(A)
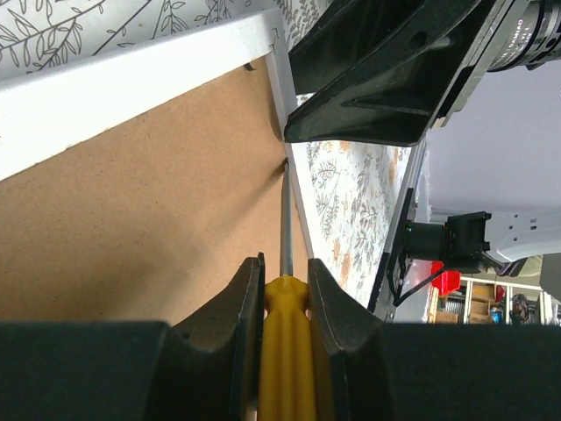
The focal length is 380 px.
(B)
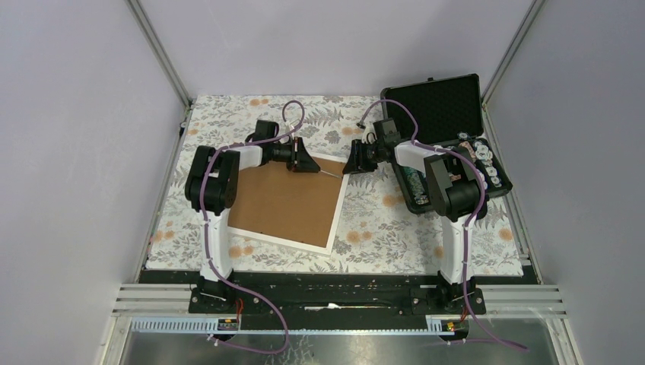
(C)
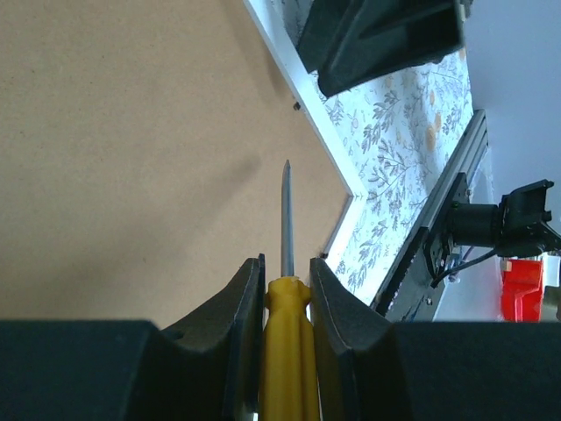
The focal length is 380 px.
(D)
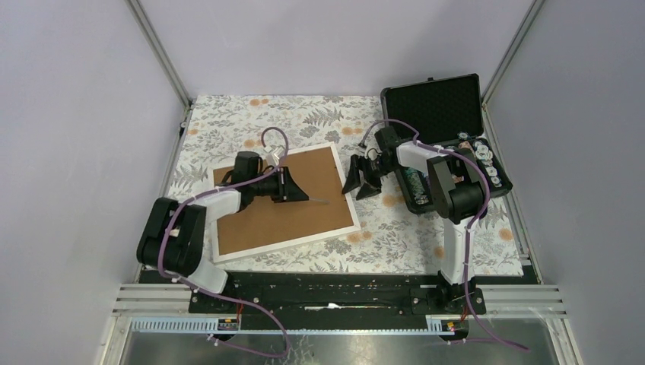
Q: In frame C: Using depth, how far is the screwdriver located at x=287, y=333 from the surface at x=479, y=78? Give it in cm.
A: 76.7 centimetres.
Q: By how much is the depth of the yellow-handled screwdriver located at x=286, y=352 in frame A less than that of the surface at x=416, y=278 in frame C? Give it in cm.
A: 37.6 centimetres.
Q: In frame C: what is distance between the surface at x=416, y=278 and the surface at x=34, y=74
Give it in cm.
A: 44.2 centimetres.
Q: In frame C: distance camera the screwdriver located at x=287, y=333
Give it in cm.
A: 10.5 centimetres.
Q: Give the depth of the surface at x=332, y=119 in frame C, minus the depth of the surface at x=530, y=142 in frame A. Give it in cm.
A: -44.7 centimetres.
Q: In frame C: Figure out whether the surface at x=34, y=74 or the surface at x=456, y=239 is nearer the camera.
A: The surface at x=34, y=74.
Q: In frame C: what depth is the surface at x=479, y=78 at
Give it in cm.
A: 70.6 centimetres.
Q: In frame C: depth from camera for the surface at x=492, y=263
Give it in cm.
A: 83.1 centimetres.
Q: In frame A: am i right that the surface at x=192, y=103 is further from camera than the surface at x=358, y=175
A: No.
